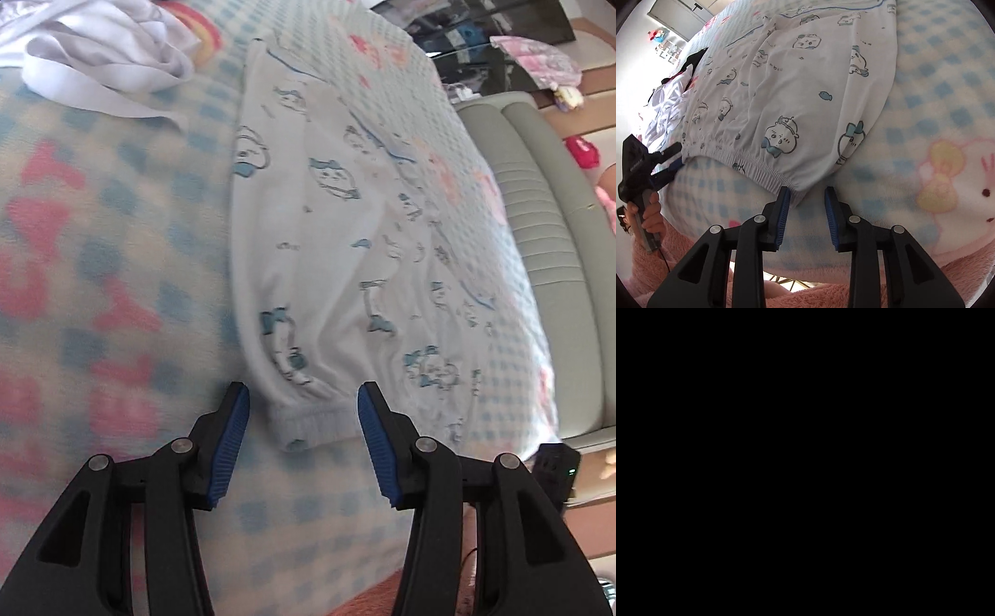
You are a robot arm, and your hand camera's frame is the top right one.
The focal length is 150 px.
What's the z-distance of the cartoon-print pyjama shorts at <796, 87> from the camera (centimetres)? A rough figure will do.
About 15 cm
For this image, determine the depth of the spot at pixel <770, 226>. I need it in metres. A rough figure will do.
About 0.07 m
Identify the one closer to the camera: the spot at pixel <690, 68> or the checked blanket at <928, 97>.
The checked blanket at <928, 97>
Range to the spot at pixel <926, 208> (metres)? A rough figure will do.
About 0.08 m
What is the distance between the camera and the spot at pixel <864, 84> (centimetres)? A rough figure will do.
About 12 cm
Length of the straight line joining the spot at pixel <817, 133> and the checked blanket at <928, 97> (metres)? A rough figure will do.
About 0.11 m
